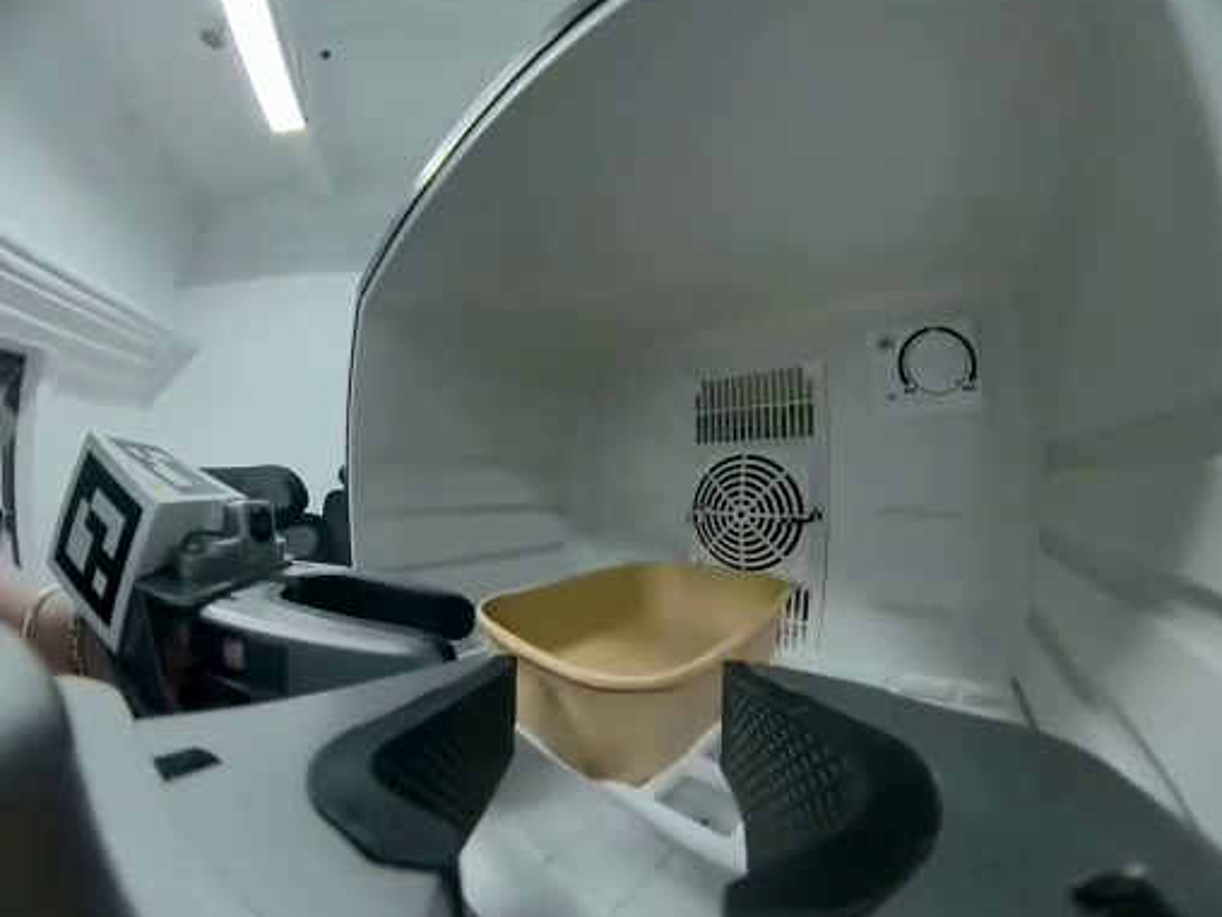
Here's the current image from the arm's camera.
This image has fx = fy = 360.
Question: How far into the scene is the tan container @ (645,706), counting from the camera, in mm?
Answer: About 111 mm.

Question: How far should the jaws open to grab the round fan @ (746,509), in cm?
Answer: Close to 8.2 cm.

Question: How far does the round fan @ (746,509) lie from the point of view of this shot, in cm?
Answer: 24.2 cm or so.

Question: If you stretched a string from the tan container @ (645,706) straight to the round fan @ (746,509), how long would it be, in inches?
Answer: Close to 6.5 in.

